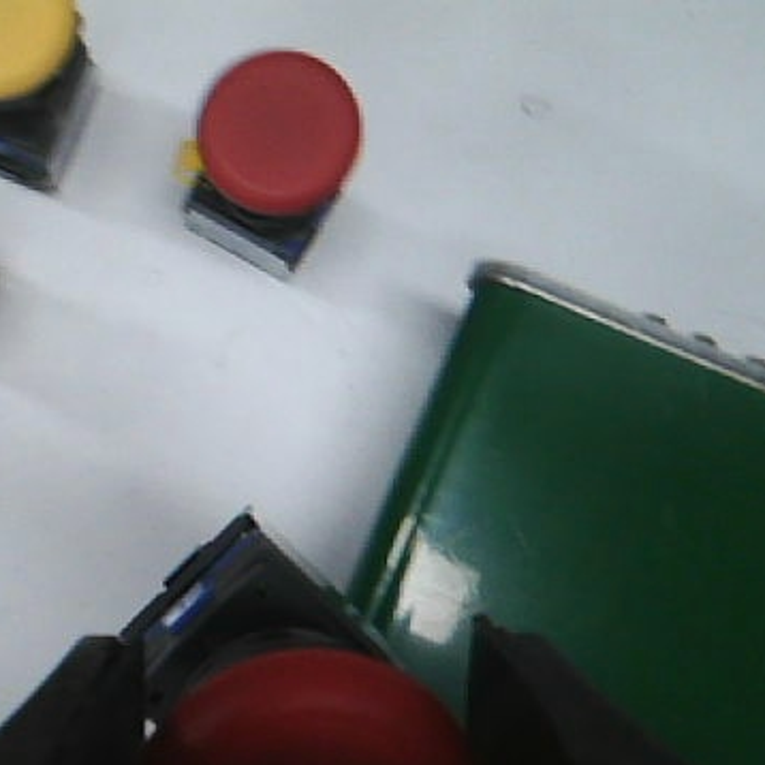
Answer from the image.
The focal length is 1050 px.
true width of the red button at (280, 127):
3.7 centimetres
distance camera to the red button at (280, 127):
23.9 centimetres
